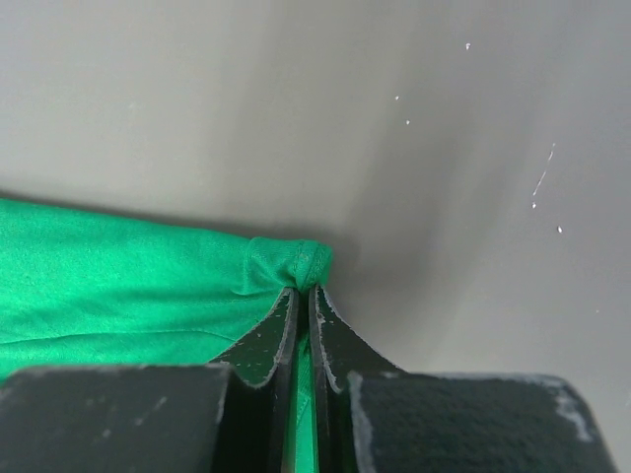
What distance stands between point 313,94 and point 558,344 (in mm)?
126

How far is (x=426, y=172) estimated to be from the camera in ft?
0.432

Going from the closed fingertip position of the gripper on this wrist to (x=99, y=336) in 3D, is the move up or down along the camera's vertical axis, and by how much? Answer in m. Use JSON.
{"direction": "down", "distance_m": 0.022}

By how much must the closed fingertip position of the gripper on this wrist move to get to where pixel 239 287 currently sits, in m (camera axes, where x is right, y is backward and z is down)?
(-0.026, -0.003, -0.002)

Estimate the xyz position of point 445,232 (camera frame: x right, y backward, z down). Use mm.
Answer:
(46, -136, -3)

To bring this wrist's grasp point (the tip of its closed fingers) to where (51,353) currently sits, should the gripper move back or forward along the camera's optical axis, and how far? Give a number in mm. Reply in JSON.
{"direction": "forward", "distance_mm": 21}

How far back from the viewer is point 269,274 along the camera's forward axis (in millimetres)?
147

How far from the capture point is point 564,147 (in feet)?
0.399

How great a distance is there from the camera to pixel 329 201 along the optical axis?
0.141 m

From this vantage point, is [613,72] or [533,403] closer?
[533,403]

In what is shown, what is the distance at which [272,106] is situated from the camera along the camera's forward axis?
0.135 m

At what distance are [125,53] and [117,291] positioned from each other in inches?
3.62

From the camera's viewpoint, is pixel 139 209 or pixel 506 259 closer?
pixel 506 259

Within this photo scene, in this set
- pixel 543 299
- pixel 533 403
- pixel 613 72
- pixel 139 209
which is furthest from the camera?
pixel 139 209

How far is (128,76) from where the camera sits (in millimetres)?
142

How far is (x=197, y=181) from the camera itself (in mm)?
148

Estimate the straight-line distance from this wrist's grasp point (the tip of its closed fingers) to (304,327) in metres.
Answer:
0.032

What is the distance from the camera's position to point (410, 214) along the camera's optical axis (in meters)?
0.136

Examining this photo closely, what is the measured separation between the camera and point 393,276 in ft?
0.472

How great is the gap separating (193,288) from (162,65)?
8.4 cm

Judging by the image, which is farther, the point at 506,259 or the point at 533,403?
the point at 506,259

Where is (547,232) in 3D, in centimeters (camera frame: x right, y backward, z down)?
(7.9, -13.0, -0.3)

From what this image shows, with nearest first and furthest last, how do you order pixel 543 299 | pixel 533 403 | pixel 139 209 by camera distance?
pixel 533 403
pixel 543 299
pixel 139 209

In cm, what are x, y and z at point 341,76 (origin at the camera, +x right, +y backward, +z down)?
(0.9, -12.8, -5.5)

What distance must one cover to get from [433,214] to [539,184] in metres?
0.035

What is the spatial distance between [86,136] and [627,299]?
20.8 centimetres

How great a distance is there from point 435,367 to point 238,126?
0.118 m
